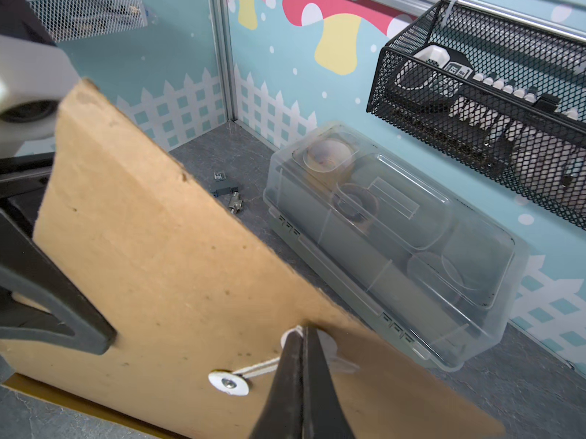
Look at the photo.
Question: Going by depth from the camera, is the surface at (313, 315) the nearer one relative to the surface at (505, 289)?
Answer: yes

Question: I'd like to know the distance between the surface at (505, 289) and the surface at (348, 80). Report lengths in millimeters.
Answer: 442

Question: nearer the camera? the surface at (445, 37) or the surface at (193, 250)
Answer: surface at (193, 250)

